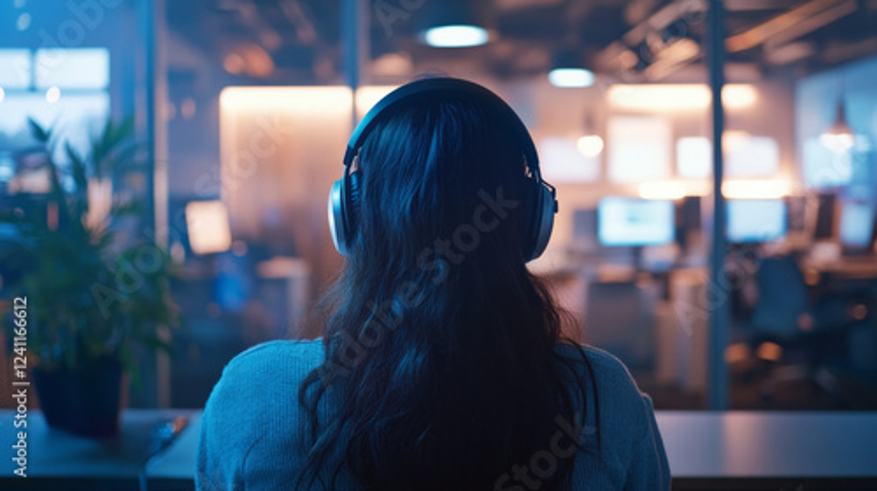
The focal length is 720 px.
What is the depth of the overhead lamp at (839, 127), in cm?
466.8
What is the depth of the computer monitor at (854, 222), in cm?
477.0
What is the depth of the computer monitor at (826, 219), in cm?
488.7
